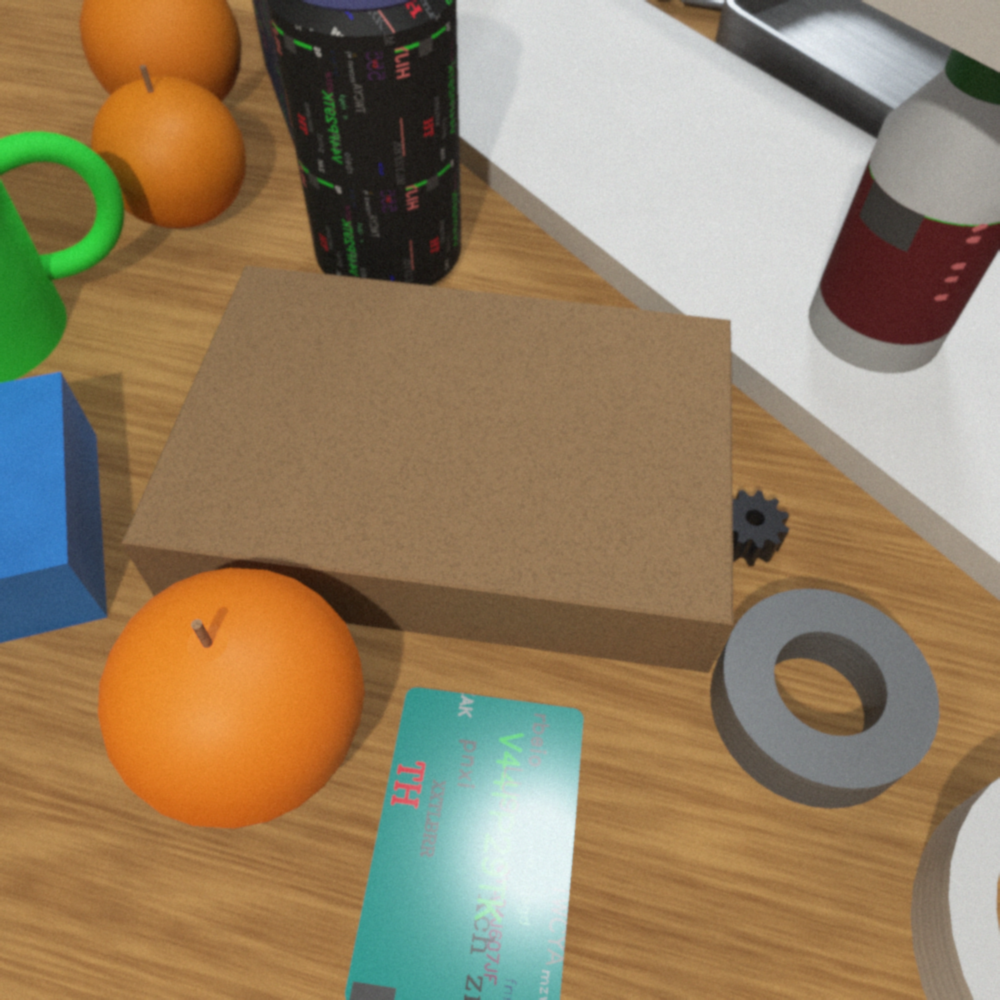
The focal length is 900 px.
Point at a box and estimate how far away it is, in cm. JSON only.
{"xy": [460, 465], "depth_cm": 28.1}
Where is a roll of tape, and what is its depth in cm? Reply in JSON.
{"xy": [858, 657], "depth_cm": 26.9}
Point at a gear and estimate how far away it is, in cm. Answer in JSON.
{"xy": [757, 527], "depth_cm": 29.7}
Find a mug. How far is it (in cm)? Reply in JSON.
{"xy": [32, 273], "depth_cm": 33.2}
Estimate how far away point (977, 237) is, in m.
0.283
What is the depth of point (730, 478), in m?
0.280
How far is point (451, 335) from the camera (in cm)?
31.3
